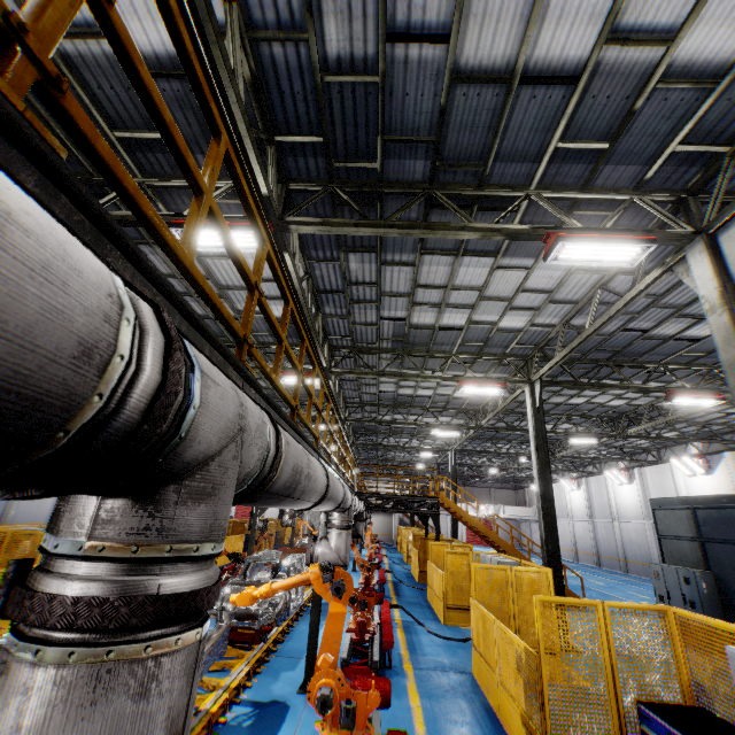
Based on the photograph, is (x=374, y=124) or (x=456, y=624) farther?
(x=456, y=624)

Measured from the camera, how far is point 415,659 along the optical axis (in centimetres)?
898

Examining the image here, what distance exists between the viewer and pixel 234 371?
2680 mm

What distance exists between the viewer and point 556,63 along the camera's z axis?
16.7ft

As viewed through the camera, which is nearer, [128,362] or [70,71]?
[128,362]

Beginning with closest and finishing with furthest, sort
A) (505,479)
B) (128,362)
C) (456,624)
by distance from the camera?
1. (128,362)
2. (456,624)
3. (505,479)

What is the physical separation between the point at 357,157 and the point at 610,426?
21.4 meters

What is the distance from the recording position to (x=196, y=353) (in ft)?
3.56

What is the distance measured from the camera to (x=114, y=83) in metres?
5.71

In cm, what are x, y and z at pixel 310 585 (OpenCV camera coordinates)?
(-252, 964, 1628)

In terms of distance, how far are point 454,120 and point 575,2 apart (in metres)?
1.89

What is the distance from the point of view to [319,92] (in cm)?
557

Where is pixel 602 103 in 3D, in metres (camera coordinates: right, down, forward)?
(3.54, -3.97, 5.54)

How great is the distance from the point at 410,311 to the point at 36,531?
39.0 feet

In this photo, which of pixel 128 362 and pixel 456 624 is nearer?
pixel 128 362

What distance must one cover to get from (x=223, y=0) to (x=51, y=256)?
6078 mm

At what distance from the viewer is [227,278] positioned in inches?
411

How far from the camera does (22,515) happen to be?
1021 inches

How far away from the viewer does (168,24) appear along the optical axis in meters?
1.83

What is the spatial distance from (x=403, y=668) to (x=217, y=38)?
11725 millimetres

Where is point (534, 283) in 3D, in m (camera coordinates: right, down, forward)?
(4.43, -2.24, 9.73)

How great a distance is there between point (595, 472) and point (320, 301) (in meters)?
34.1

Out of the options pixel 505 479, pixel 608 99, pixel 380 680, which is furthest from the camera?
pixel 505 479
